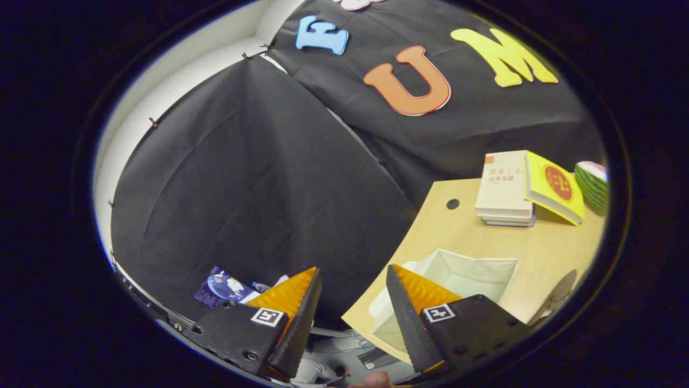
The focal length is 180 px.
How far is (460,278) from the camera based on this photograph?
351mm

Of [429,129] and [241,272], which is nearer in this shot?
[429,129]

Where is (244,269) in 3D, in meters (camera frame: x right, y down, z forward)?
(-0.547, 0.403, 0.729)

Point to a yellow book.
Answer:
(557, 186)

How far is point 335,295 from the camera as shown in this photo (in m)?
0.924

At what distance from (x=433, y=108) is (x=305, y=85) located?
667mm

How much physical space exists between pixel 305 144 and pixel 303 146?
1.4 centimetres

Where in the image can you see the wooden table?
(543, 253)

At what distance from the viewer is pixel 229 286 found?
24.06 inches

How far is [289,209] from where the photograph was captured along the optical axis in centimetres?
80.2

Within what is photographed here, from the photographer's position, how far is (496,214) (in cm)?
34.1

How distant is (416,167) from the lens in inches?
33.75

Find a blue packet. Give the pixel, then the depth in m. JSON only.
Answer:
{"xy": [220, 285], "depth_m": 0.588}

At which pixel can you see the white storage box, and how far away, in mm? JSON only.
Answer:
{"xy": [463, 275], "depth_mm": 340}

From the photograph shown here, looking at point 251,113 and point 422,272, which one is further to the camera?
point 251,113

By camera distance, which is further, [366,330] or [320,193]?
[320,193]

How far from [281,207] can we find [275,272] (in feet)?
1.328

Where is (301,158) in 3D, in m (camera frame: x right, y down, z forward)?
(-0.230, -0.231, 0.785)

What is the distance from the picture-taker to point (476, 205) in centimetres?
38.6

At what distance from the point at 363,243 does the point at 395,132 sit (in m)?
0.681

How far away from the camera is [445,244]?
496 mm
